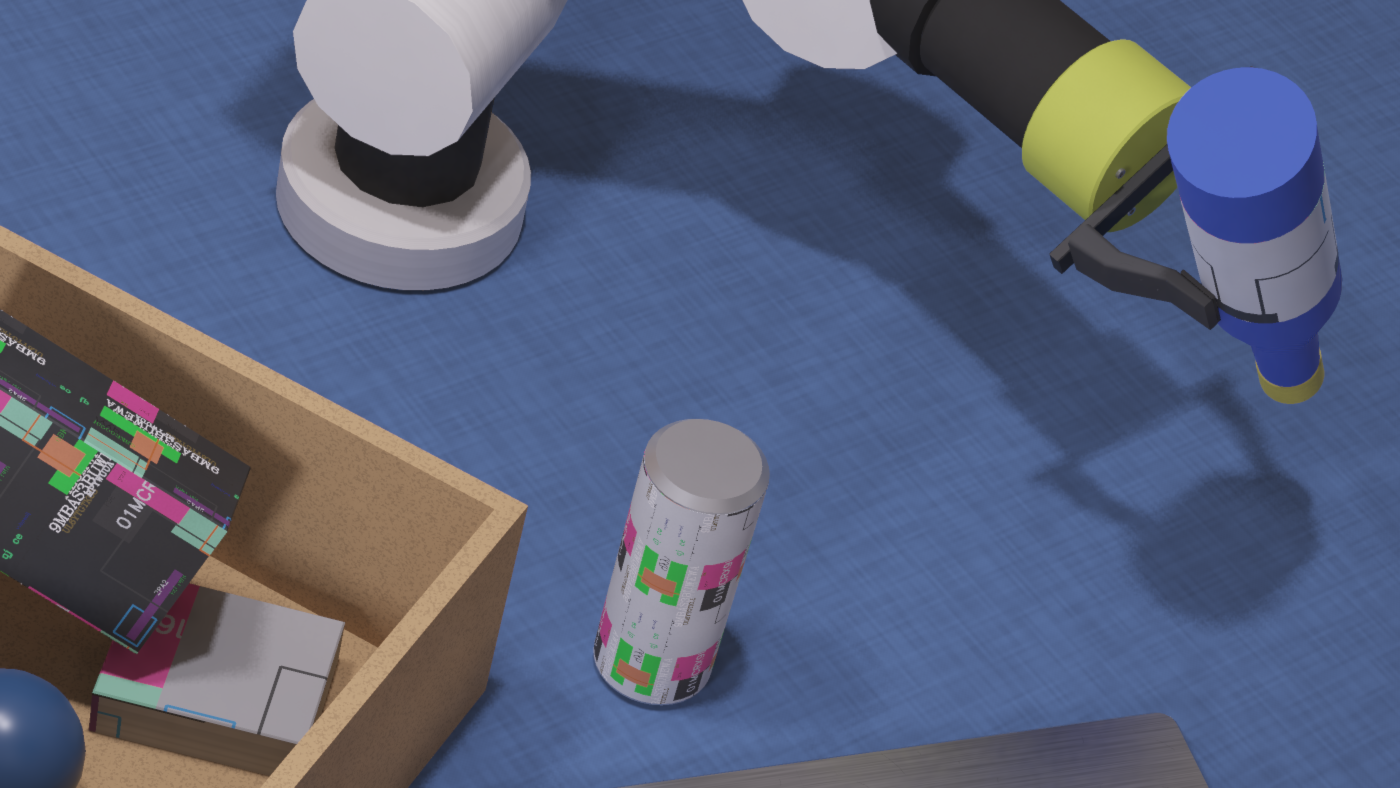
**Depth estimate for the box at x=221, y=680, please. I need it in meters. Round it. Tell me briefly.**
About 1.4 m from the camera.

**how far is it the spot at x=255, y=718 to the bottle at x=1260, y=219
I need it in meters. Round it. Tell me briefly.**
Just about 0.5 m.

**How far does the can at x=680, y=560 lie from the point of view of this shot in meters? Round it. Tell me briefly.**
About 1.4 m from the camera.

